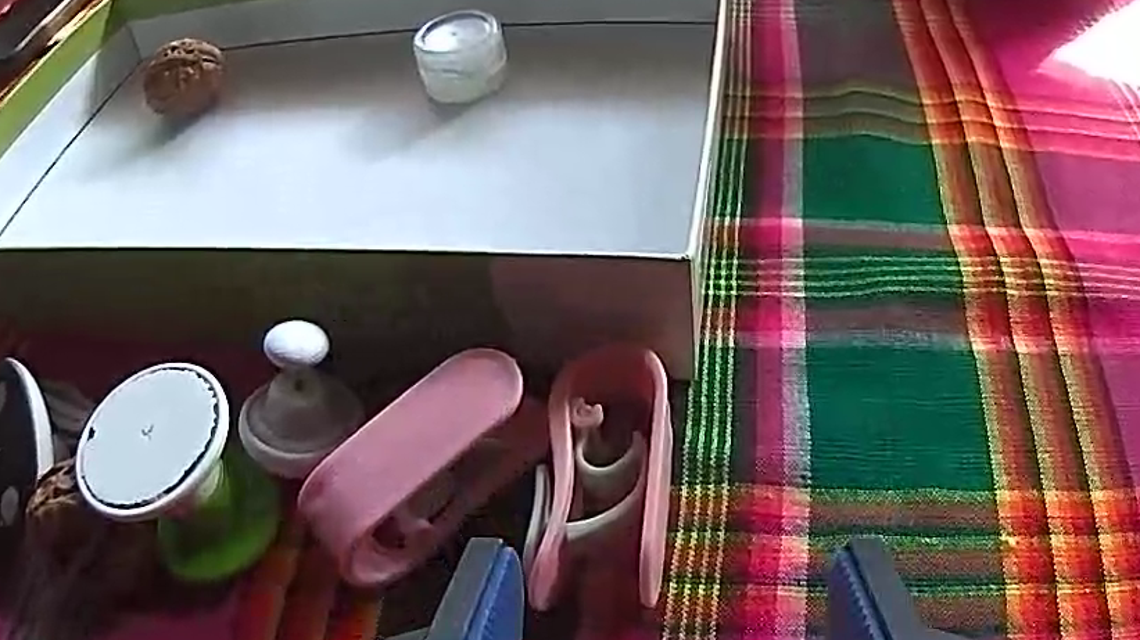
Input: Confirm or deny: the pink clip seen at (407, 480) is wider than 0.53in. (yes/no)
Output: yes
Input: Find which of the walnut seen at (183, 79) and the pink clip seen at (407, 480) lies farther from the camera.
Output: the walnut
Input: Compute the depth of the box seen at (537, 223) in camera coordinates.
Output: 207mm
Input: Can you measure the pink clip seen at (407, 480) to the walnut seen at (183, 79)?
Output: 191mm
